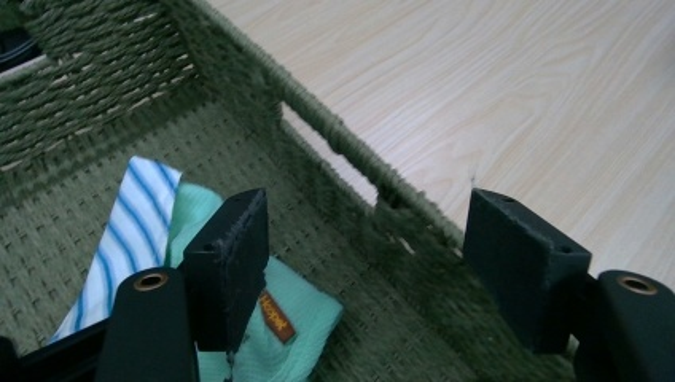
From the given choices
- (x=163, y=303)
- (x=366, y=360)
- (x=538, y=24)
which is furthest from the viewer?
(x=538, y=24)

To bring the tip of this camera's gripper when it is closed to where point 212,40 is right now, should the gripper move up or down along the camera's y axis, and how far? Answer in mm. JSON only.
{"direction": "up", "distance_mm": 100}

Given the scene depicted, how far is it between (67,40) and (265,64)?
0.17m

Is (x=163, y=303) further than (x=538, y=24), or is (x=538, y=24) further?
(x=538, y=24)

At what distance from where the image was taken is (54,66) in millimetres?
243

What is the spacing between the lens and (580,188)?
0.903ft

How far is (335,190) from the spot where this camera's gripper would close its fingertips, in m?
0.09

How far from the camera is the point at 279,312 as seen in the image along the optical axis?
0.18 m

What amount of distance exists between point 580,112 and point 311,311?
0.30 metres

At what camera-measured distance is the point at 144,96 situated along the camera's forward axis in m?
0.30

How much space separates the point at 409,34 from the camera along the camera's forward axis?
1.192ft

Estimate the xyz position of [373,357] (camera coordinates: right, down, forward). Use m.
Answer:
(0.022, 0.102, 0.211)

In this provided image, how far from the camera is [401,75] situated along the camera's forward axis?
33.2 cm

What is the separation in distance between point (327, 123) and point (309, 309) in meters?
0.10

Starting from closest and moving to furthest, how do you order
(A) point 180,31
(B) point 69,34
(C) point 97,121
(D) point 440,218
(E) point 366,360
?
(D) point 440,218 → (E) point 366,360 → (B) point 69,34 → (A) point 180,31 → (C) point 97,121

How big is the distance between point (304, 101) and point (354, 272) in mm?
127

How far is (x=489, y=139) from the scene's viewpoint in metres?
0.30

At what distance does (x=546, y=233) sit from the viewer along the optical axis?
75mm

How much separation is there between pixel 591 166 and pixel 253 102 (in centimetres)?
27.5

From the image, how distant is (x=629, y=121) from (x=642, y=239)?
4.65 inches

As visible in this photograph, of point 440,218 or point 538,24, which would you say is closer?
point 440,218

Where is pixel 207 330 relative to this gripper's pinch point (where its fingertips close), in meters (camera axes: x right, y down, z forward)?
(-0.037, 0.022, -0.041)

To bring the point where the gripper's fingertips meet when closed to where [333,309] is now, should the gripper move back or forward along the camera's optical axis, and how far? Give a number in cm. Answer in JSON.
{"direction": "forward", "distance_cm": 8.0}

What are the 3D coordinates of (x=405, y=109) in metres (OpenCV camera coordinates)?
(0.061, -0.074, 0.312)

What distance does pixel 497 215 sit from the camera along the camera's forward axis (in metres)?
0.09

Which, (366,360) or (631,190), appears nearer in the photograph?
(366,360)

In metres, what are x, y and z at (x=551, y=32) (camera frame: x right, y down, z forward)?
(0.230, -0.171, 0.368)
